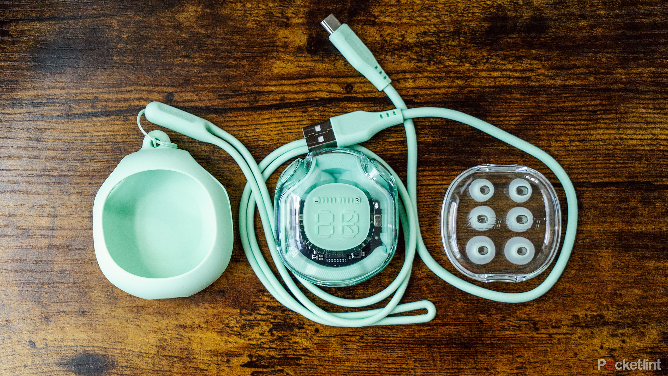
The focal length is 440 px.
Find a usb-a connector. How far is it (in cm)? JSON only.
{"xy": [349, 128], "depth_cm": 21.0}
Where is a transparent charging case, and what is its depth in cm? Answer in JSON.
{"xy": [335, 217], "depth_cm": 20.5}
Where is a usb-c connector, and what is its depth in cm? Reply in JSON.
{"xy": [355, 52], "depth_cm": 21.3}
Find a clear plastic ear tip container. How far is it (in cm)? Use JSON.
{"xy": [501, 223], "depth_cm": 21.9}
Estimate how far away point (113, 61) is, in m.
0.225
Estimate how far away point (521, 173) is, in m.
0.221
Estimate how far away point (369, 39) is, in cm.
22.4
